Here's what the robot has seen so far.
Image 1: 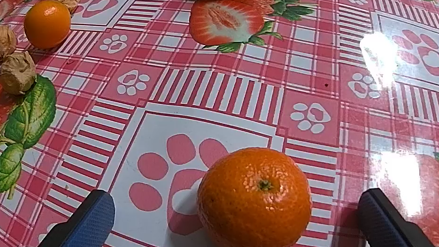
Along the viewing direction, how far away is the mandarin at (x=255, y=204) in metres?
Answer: 0.082 meters or so.
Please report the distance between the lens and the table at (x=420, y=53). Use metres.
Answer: Its depth is about 0.168 meters.
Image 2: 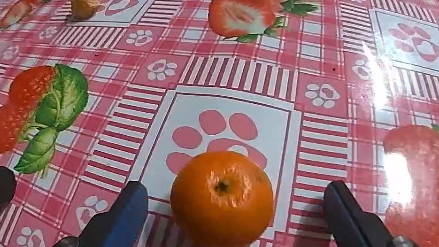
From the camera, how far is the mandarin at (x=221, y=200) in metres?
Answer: It's 0.092 meters away.
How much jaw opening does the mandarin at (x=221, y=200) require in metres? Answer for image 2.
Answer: It's about 0.036 meters across.
